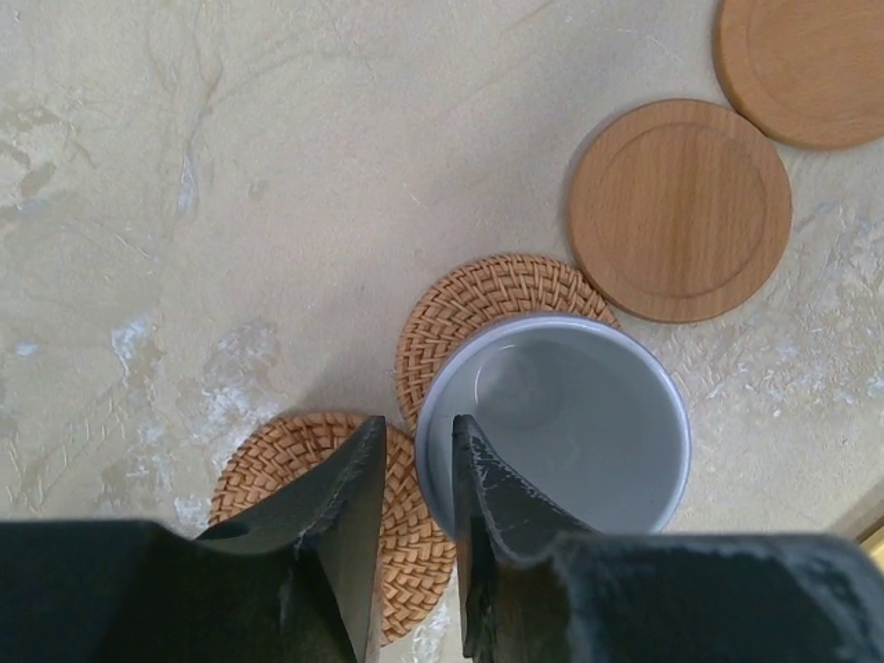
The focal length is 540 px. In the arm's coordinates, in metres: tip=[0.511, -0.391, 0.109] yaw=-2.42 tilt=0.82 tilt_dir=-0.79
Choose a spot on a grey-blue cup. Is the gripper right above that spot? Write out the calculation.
Grey-blue cup: pixel (569, 397)
Going straight down, the gripper lands at: (419, 426)
Gap right in the image ≈ 0.050 m
Gap up in the image ≈ 0.002 m
Image right, in the arm's axes = (cos(yaw), sin(yaw)) = (cos(-2.42), sin(-2.42)) = (-0.751, -0.661)
Image up, in the arm's axes = (-sin(yaw), cos(yaw)) = (0.661, -0.751)
Move = gap right × image right + gap up × image up = 0.050 × (-0.751, -0.661) + 0.002 × (0.661, -0.751) = (-0.036, -0.035) m
Target = tip + move = (0.511, -0.391) + (-0.036, -0.035) = (0.475, -0.426) m
Length of the move = √((-0.036)² + (-0.035)²) = 0.050 m
Lined up (within 0.02 m)? 0.050 ≥ 0.02, so no
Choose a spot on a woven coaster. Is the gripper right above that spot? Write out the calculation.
Woven coaster: pixel (495, 289)
Going straight down, the gripper lands at: (419, 426)
Gap right in the image ≈ 0.023 m
Gap up in the image ≈ 0.043 m
Image right, in the arm's axes = (cos(yaw), sin(yaw)) = (cos(-2.42), sin(-2.42)) = (-0.751, -0.661)
Image up, in the arm's axes = (-sin(yaw), cos(yaw)) = (0.661, -0.751)
Move = gap right × image right + gap up × image up = 0.023 × (-0.751, -0.661) + 0.043 × (0.661, -0.751) = (0.011, -0.047) m
Target = tip + move = (0.511, -0.391) + (0.011, -0.047) = (0.522, -0.438) m
Length of the move = √(0.011² + (-0.047)²) = 0.048 m
Lined up (within 0.02 m)? 0.048 ≥ 0.02, so no
